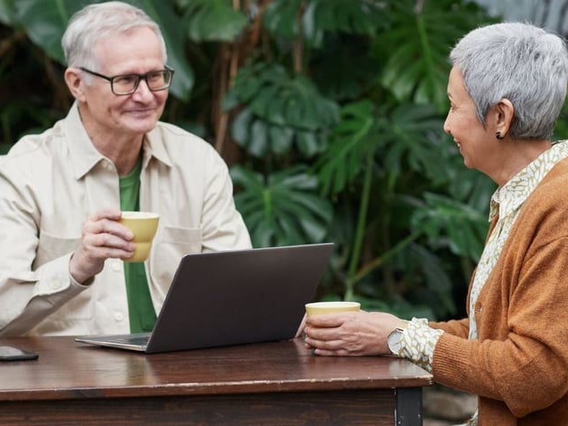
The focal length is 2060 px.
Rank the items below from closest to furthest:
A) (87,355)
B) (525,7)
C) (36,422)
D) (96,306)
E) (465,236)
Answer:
(36,422)
(87,355)
(96,306)
(465,236)
(525,7)

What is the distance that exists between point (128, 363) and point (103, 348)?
0.34 metres

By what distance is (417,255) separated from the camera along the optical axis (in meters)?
7.84

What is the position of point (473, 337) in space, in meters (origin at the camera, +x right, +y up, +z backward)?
(0.33, -0.21, -3.55)

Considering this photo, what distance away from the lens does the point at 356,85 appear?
7967 mm

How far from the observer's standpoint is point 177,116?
321 inches

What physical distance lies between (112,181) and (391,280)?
354cm

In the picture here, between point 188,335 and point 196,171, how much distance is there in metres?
1.29

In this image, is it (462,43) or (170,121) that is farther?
(170,121)

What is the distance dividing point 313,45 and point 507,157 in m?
4.04

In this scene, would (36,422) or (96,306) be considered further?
(96,306)

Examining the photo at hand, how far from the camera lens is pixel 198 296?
3389mm

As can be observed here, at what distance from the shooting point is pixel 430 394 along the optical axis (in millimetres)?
8062

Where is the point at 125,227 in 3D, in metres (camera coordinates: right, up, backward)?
(-0.27, -0.02, -3.57)

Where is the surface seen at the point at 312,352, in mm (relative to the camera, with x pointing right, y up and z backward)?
(48, -239, -3532)

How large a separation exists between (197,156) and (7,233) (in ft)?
2.26

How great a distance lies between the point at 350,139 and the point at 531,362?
4095 mm

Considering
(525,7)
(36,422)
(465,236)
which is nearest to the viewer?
(36,422)

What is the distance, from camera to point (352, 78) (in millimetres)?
8003

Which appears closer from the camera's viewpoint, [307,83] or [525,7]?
[307,83]

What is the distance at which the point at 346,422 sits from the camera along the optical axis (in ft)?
10.3

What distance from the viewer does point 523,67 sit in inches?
132

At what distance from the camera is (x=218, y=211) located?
4.79 m
